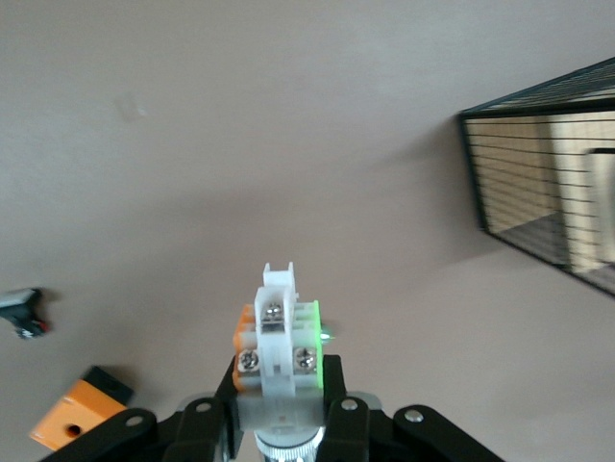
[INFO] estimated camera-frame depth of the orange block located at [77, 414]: 45.1 centimeters
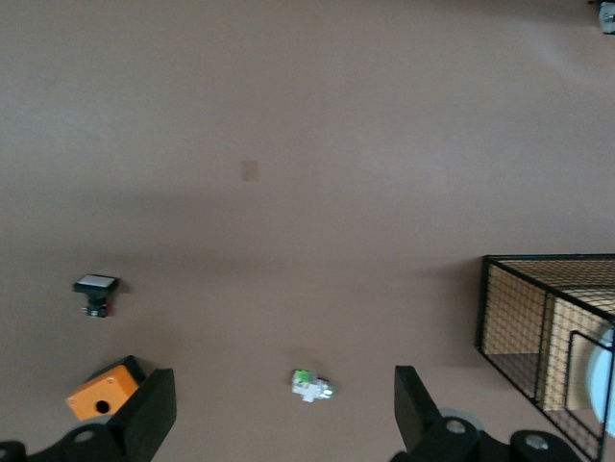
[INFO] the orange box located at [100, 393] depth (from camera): 52.9 centimeters
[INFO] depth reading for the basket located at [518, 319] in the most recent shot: 51.4 centimeters
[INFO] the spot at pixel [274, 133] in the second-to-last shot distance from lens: 43.6 centimeters
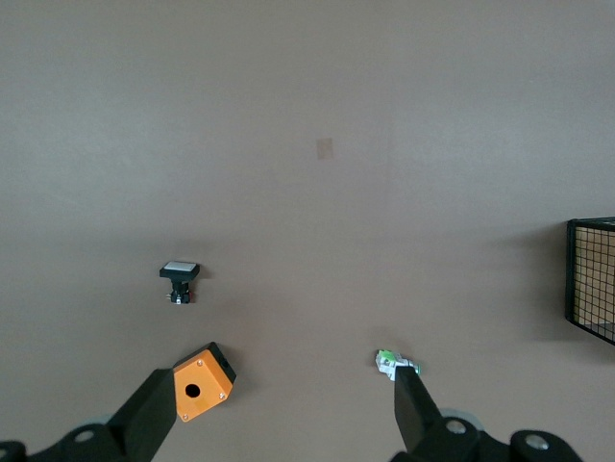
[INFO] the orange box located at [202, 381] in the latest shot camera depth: 53.1 centimeters
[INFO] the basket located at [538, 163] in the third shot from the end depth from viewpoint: 34.2 centimeters
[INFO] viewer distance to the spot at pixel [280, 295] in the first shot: 12.8 centimeters
